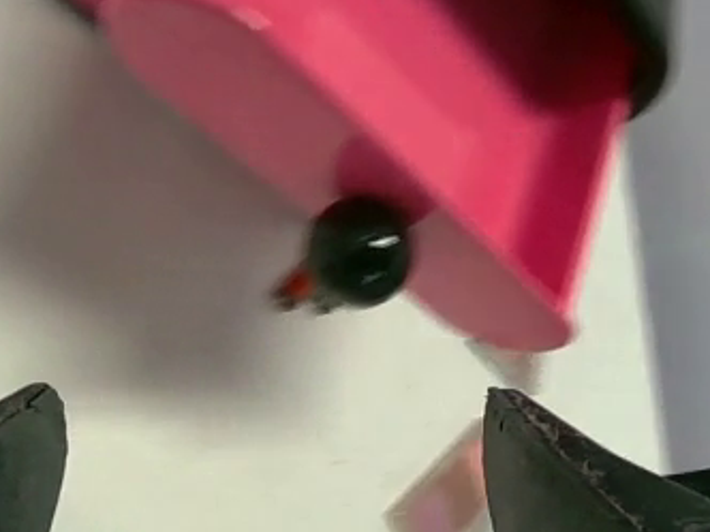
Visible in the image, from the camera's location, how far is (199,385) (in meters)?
0.347

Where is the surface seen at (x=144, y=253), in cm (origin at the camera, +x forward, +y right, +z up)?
(33.8, -8.6, 0.5)

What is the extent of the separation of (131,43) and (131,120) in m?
0.156

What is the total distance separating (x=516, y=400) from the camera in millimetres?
134

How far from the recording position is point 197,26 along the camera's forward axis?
18.5 centimetres

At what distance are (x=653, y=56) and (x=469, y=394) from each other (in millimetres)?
248

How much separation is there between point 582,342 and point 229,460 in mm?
343

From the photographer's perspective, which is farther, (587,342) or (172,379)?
(587,342)

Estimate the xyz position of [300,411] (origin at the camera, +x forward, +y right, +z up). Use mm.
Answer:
(389, -26, -68)

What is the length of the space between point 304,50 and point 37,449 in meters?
0.150

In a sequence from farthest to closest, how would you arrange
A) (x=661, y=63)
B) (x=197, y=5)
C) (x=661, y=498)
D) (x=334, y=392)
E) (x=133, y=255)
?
(x=334, y=392)
(x=133, y=255)
(x=661, y=63)
(x=197, y=5)
(x=661, y=498)

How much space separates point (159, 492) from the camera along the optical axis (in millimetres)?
322

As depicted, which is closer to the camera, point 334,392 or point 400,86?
point 400,86

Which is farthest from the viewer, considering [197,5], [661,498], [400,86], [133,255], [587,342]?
[587,342]

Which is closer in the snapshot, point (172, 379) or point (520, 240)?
point (520, 240)

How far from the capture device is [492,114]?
1.016ft

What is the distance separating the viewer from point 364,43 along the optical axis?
0.263m

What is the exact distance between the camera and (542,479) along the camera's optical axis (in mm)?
112

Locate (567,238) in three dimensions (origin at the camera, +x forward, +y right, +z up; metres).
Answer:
(0.297, 0.073, 0.009)

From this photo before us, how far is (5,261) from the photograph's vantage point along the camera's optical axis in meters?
0.292

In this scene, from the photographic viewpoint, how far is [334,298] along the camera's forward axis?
22.8 cm

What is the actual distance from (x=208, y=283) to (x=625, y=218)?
46.1 cm
